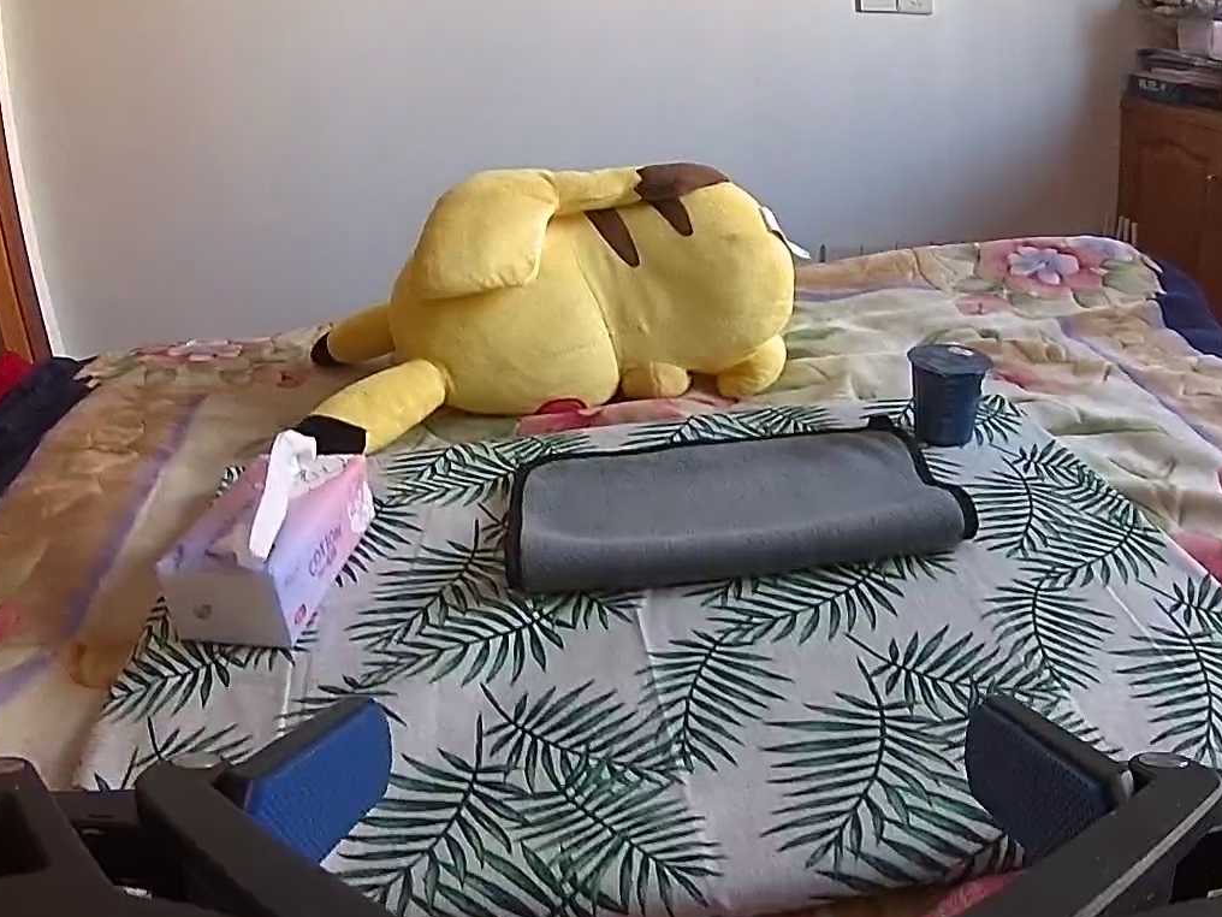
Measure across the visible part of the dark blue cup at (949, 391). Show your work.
Real span: about 8.0 cm
Edge pixels: (948, 344), (952, 447)
Span in the image = sqrt((952 - 948)^2 + (447 - 344)^2) = 103 px
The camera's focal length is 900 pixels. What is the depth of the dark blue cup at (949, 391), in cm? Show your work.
Distance = focal length * real span / span in the image = 900 * 8.0 / 103 = 69.9 cm
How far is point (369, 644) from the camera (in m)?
0.48
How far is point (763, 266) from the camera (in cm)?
79.2
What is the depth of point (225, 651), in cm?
46.9
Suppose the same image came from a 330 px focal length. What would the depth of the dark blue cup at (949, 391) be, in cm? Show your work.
Distance = focal length * real span / span in the image = 330 * 8.0 / 103 = 25.6 cm
